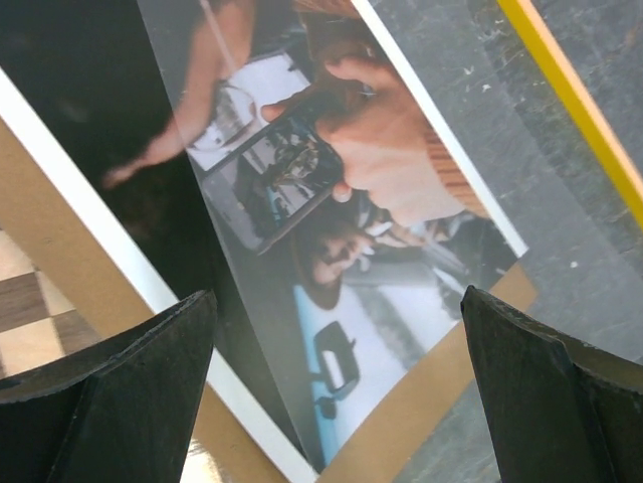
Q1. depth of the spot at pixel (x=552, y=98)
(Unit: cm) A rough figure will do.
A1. around 45 cm

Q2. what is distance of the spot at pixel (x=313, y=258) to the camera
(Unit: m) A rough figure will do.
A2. around 0.34 m

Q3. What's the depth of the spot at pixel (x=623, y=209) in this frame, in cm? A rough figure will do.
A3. around 46 cm

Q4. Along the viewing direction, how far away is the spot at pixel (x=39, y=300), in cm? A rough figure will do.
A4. around 28 cm

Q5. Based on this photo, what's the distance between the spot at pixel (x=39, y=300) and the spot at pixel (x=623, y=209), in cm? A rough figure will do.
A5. around 55 cm

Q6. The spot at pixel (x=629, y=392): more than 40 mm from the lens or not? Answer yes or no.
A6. yes

